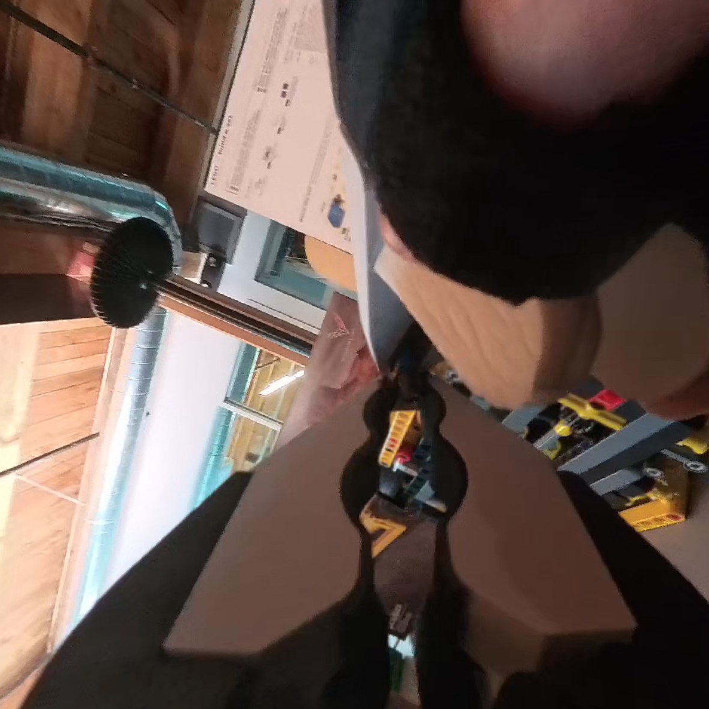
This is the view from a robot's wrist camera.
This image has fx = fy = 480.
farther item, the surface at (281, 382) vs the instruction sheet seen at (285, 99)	surface at (281, 382)
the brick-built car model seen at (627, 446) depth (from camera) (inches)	6.0
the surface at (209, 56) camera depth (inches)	160.9
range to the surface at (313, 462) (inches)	3.8
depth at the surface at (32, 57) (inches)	118.8
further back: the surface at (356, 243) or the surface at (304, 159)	surface at (304, 159)
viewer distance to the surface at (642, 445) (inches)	5.8
